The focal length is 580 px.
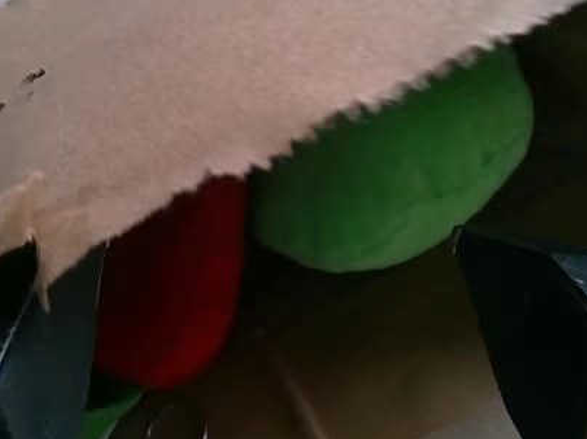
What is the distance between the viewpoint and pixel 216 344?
147 mm

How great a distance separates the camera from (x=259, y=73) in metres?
0.079

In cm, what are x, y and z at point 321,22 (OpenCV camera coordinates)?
(0.4, -2.9, 8.4)

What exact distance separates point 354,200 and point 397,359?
0.049 metres

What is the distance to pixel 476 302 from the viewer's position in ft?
0.312

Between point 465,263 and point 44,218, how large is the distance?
65mm

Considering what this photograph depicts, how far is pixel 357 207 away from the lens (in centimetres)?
13.3

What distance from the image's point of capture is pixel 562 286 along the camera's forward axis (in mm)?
74

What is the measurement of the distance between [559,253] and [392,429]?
0.286 feet

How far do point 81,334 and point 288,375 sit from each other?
0.096 meters

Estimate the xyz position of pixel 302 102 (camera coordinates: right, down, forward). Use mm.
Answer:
(1, -15, 71)

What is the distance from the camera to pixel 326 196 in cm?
13.4

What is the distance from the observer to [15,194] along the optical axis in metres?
0.071

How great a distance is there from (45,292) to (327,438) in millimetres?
105

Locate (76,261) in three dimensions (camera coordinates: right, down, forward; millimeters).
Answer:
(-26, 5, 68)

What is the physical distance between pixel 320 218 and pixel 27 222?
0.259 feet

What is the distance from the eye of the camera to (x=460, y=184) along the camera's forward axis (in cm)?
13.2

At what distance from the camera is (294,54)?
0.261 feet
